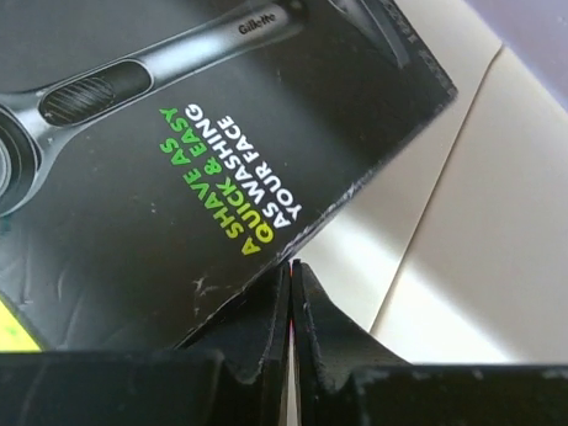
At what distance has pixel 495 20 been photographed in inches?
12.26

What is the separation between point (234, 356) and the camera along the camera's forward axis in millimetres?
78

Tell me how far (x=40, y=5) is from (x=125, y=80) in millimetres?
25

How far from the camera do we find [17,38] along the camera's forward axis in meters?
0.107

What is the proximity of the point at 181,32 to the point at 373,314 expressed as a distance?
0.116 meters

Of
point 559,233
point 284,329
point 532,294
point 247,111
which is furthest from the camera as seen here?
point 559,233

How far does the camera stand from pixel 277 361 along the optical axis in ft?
0.252

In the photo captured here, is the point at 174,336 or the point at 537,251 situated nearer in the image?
the point at 174,336

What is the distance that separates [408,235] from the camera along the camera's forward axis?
0.195 m

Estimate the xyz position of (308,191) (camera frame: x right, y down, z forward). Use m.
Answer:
(0.006, -0.005, 0.111)

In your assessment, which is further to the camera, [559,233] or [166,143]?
[559,233]

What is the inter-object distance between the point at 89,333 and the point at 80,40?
65mm

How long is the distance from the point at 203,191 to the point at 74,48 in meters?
0.043

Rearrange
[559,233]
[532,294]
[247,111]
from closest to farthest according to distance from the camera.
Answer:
[247,111] → [532,294] → [559,233]

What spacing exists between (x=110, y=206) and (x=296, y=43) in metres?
0.060

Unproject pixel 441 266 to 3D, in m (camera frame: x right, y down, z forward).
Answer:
(0.065, 0.022, 0.199)

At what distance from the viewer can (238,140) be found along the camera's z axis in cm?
11.4

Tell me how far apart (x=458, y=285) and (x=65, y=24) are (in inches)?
6.64

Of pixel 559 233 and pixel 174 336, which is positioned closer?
pixel 174 336

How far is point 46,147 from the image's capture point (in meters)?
0.107

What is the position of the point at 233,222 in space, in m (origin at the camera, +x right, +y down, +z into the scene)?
(-0.011, 0.002, 0.111)

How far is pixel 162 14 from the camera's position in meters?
0.114

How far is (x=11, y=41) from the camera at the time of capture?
0.107m
